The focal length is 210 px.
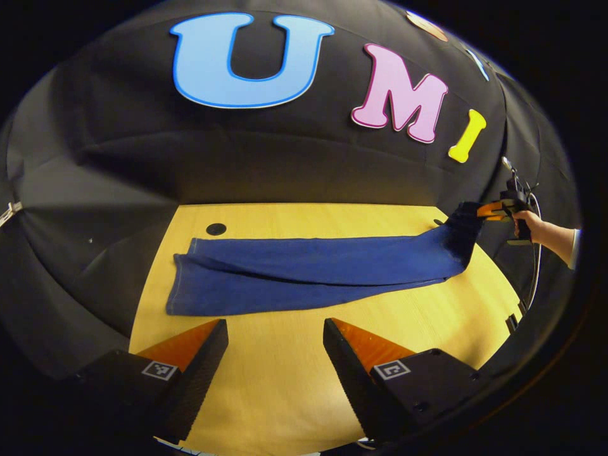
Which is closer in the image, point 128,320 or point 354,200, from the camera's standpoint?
point 128,320

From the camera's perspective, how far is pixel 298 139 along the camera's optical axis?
1.509 ft

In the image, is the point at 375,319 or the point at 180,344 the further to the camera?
the point at 375,319

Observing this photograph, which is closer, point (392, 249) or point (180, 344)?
point (180, 344)

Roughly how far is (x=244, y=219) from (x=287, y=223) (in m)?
0.127

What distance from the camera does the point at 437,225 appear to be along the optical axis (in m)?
0.720

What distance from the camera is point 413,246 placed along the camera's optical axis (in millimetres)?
560

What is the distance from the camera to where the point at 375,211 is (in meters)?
0.722

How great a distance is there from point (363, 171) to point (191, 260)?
1.850 feet

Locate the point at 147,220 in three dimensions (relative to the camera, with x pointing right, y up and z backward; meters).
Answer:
(-0.478, 0.031, -0.490)

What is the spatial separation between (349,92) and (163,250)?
0.633m

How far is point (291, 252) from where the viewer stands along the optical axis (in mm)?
477

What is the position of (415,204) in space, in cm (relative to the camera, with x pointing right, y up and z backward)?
(51.2, 12.0, -82.4)

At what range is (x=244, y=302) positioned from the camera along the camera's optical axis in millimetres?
338

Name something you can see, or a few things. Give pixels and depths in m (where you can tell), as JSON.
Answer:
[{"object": "small white clip", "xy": [8, 213]}, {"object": "pale wooden desk", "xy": [289, 373], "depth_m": 0.237}]

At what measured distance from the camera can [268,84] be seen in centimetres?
31.1

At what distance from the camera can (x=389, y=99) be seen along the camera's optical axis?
393 millimetres

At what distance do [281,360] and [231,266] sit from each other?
0.239 metres
